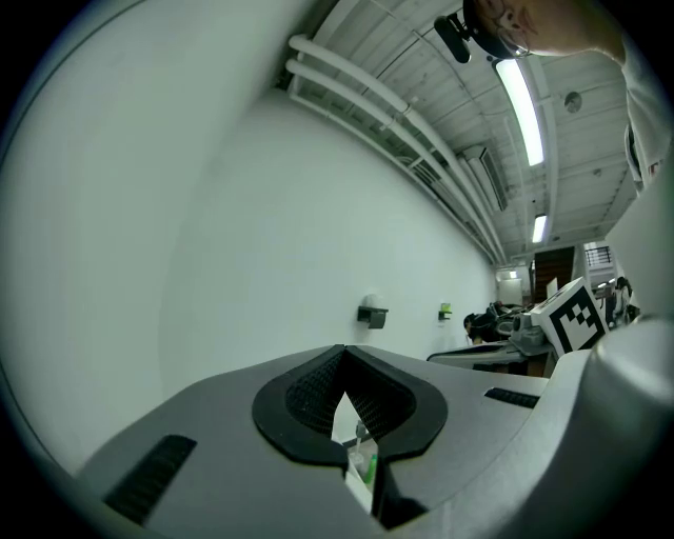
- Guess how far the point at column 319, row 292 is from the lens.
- 877 mm
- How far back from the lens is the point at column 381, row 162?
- 1340 mm
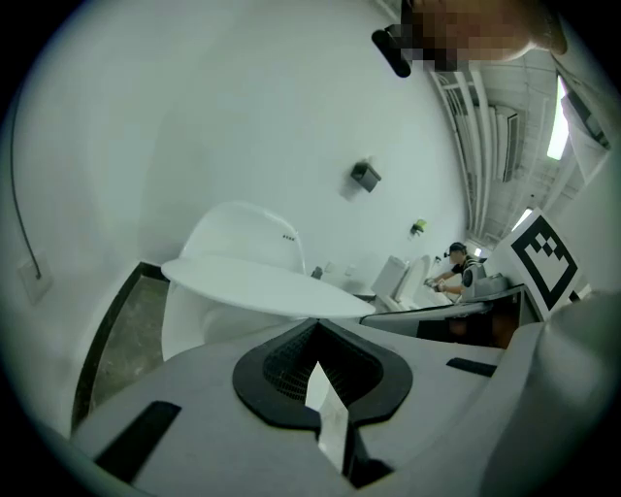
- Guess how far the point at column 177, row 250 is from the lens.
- 615 mm
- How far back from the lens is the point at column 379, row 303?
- 1183 mm
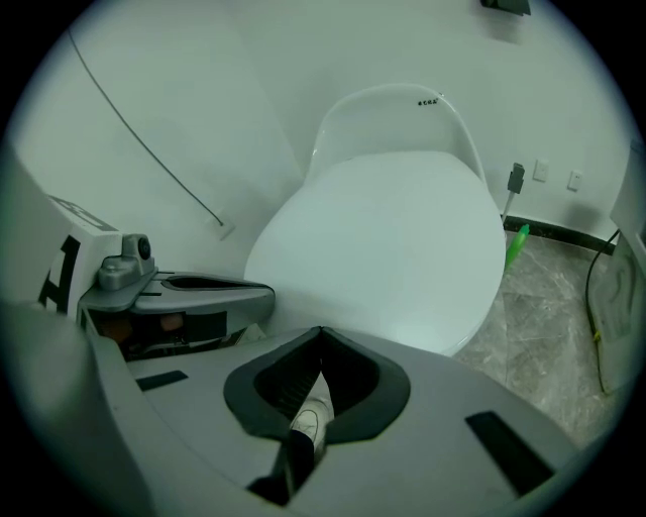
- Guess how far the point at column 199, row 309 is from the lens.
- 74 mm
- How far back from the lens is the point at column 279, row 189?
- 758 mm
